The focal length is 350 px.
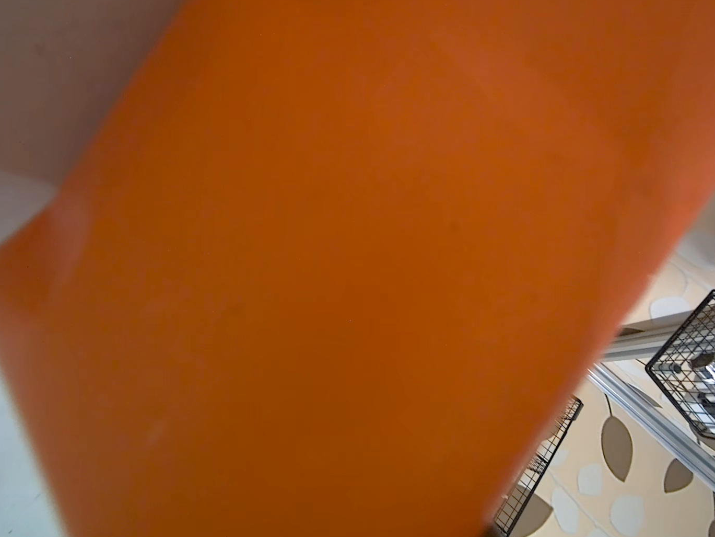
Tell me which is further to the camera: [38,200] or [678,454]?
[678,454]

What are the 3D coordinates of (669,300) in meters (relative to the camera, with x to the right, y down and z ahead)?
(0.474, 0.045, 0.518)

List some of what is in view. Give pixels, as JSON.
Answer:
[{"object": "paper", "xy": [350, 276]}]

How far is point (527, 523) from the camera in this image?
0.687 m

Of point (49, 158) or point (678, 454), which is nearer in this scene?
point (49, 158)

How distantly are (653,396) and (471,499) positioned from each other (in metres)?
0.874

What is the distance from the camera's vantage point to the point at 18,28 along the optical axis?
0.047m

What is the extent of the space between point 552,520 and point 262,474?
85.5 centimetres

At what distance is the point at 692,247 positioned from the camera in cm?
43.9

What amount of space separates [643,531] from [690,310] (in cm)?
48.9

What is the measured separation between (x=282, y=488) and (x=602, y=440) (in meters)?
0.908

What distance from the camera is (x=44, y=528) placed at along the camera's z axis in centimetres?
15.5

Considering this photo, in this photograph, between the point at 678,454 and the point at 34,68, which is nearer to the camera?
the point at 34,68

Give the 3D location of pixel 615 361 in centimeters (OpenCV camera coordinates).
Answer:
(53.0, 17.8, 70.7)

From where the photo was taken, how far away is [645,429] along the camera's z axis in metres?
0.754

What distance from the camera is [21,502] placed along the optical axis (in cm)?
12.8

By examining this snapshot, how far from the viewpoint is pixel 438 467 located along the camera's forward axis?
77 millimetres

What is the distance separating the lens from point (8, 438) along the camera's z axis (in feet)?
0.331
